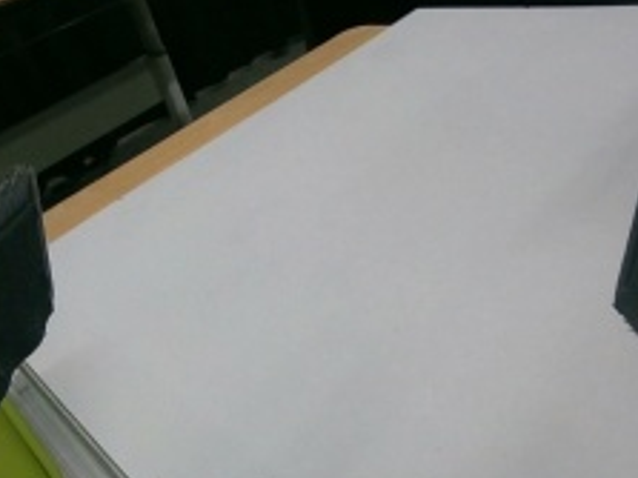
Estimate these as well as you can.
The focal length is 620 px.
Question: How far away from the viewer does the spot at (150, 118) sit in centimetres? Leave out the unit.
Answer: 225.4

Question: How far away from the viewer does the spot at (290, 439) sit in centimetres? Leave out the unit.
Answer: 25.5

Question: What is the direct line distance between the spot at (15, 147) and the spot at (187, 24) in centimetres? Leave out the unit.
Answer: 93.9

